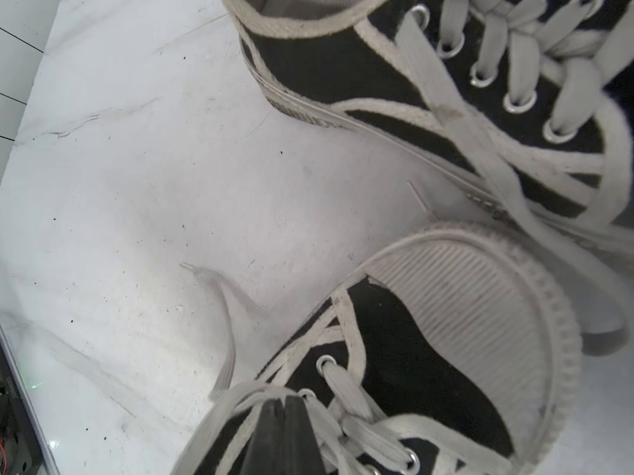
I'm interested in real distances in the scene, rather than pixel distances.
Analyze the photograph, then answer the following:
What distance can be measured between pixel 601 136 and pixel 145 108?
31.9cm

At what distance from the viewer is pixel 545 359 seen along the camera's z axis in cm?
10.8

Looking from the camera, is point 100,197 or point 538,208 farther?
point 100,197

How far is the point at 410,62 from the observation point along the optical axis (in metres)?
0.11

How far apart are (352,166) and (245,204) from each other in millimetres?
80

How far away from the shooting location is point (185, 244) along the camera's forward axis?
229 mm

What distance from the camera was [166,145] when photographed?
254mm

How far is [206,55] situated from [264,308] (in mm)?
206

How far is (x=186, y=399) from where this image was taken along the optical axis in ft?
0.69

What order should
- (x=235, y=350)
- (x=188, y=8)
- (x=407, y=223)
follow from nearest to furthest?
(x=407, y=223), (x=235, y=350), (x=188, y=8)

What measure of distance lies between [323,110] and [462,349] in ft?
0.39

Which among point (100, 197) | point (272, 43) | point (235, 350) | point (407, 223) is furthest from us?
point (100, 197)

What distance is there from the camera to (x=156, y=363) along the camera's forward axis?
0.23m

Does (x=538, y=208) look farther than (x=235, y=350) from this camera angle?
No

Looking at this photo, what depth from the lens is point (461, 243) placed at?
121 mm

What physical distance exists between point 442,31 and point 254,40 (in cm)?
7.7

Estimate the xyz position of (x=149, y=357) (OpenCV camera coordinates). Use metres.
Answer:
(-0.141, 0.094, 0.230)

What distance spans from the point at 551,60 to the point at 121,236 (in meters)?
0.31

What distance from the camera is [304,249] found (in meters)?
0.19

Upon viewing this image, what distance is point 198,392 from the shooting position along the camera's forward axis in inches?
8.08

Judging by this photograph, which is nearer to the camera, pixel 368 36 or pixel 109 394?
pixel 368 36

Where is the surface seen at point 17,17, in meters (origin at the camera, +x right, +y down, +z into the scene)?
(-0.429, -0.295, 0.382)

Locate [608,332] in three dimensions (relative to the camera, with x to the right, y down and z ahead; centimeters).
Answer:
(11.5, 3.6, 13.1)
